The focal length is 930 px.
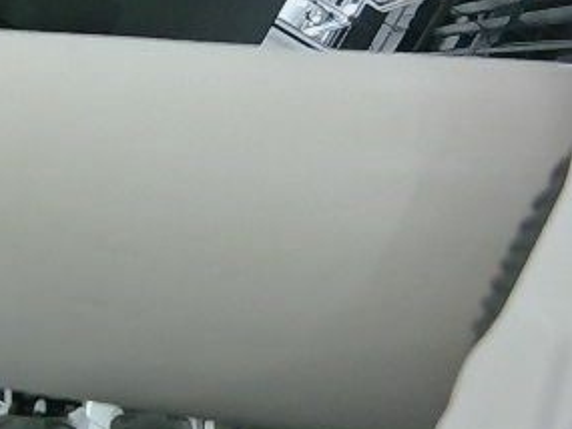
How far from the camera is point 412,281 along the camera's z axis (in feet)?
0.37

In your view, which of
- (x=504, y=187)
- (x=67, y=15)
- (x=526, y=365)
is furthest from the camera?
(x=67, y=15)

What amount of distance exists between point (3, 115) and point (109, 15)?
0.55 m

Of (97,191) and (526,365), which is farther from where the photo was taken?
(97,191)

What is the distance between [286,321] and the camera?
11.4 centimetres

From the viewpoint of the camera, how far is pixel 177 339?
11.7 centimetres

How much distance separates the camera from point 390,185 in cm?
11.2

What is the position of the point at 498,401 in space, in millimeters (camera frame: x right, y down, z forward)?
(18, 16, 86)

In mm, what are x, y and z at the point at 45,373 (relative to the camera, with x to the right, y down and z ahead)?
(-33, 22, 126)

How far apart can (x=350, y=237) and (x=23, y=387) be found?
0.06 metres

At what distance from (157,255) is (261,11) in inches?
21.81

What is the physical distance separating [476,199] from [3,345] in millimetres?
64

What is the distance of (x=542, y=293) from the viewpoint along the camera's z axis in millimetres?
87

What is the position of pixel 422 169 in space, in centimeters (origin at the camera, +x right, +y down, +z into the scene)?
(1.6, -0.5, 11.2)

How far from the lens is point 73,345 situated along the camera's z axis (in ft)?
0.40

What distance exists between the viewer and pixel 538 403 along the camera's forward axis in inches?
3.27

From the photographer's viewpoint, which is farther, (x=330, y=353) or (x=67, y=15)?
(x=67, y=15)

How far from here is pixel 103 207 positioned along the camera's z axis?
113 millimetres

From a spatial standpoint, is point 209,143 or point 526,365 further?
point 209,143

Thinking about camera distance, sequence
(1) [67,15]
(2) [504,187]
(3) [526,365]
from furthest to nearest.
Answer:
(1) [67,15] > (2) [504,187] > (3) [526,365]

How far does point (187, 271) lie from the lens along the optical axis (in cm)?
11.3

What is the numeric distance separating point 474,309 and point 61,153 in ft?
0.17
